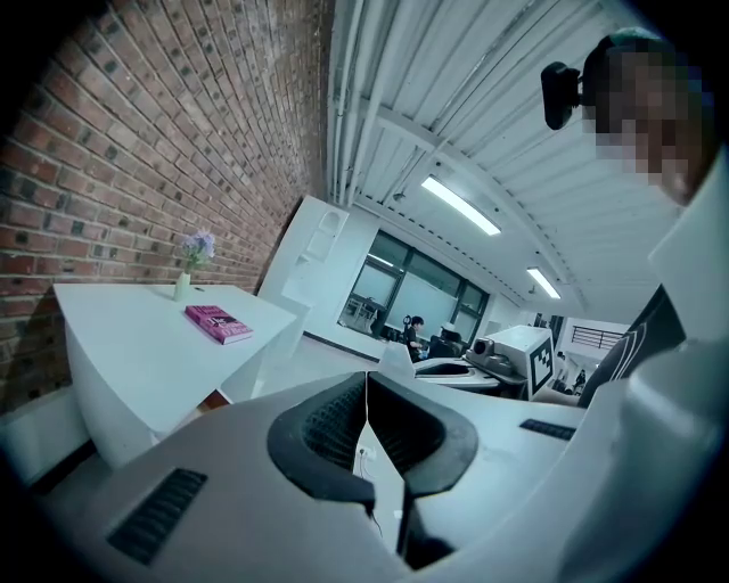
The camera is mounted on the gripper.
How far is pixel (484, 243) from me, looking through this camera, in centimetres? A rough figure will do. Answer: The depth is 288cm.
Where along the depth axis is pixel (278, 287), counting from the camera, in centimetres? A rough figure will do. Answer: Depth: 183cm.
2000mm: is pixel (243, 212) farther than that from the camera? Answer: no
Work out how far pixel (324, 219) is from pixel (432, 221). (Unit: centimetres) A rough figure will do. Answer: Approximately 223cm.
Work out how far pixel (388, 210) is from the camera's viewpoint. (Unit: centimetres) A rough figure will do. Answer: About 333cm from the camera.
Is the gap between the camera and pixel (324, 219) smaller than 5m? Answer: yes
